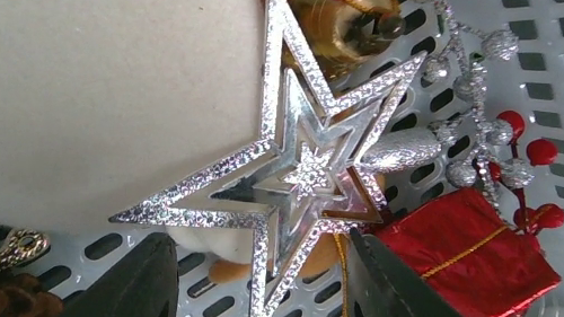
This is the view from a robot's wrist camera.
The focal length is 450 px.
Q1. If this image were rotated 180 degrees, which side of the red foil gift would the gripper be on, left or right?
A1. right

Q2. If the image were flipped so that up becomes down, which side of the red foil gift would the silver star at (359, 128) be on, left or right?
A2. left

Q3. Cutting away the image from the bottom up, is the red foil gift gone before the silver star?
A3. yes

